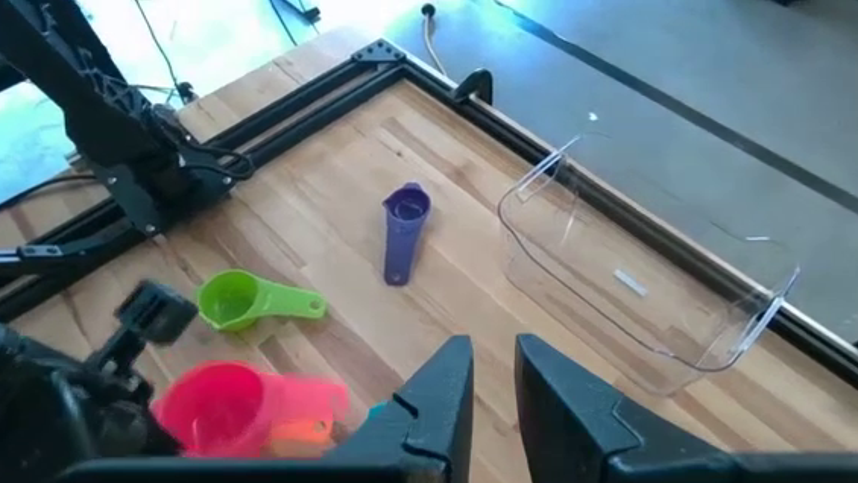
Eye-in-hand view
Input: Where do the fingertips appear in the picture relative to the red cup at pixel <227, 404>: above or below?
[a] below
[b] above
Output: [b]
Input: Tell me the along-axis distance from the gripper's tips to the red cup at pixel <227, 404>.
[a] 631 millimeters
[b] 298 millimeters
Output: [b]
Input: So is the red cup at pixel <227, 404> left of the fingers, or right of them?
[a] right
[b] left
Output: [b]
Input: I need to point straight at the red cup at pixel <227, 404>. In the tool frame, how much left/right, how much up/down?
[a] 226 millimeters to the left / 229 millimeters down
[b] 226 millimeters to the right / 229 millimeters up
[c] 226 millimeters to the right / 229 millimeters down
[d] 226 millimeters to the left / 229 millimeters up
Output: [a]
